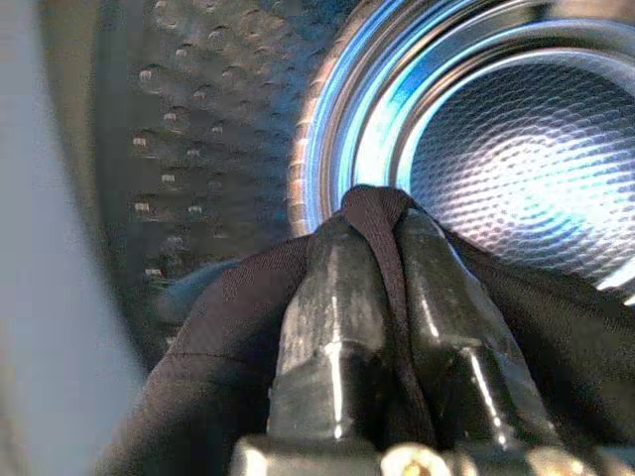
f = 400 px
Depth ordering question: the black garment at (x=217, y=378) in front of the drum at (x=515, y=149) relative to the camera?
yes
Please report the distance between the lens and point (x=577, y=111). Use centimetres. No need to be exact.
48 centimetres
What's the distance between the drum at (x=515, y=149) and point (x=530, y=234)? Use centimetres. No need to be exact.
11 centimetres
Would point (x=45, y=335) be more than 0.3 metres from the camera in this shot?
no
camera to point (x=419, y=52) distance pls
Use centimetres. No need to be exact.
53 centimetres
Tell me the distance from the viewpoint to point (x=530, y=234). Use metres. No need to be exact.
0.51 metres
